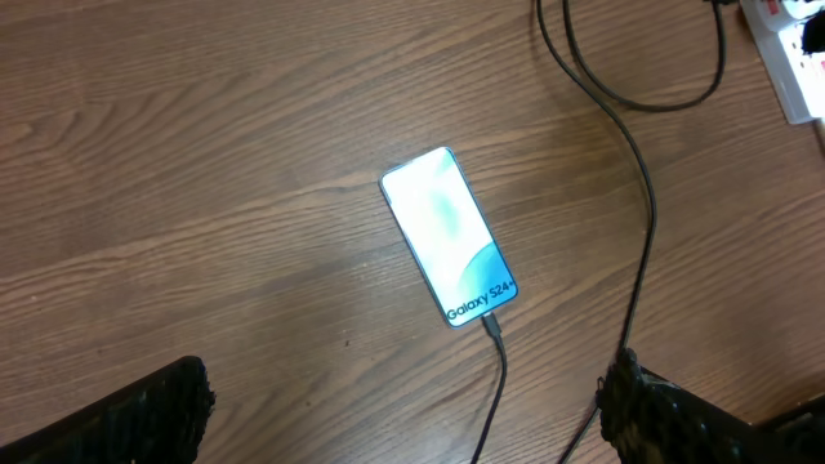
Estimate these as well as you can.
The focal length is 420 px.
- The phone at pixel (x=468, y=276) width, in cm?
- 7 cm
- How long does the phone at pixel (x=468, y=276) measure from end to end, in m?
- 0.16 m
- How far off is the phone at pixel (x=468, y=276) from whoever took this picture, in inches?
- 15 in
